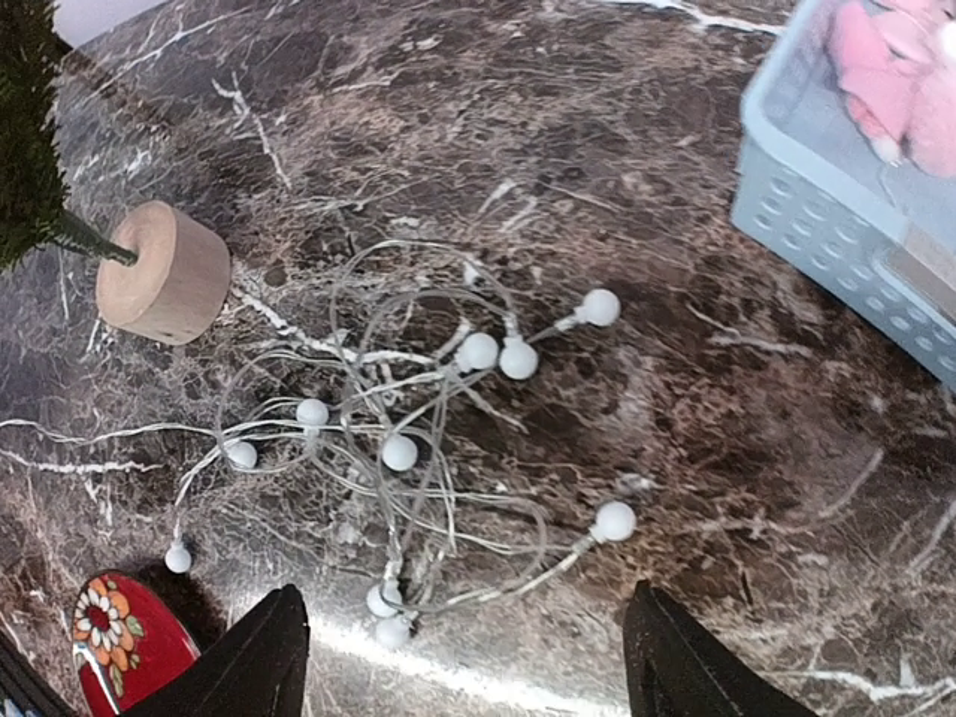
With the small round white bulb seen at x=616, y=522 and the tree compared, the object at the greater distance from the fingertips is the tree.
In image terms, the vertical direction the small round white bulb must move to reach the blue basket seen at x=814, y=202 is up.
The blue basket seen at x=814, y=202 is out of line with the gripper, and to fix that it must be moved in the image to the left.
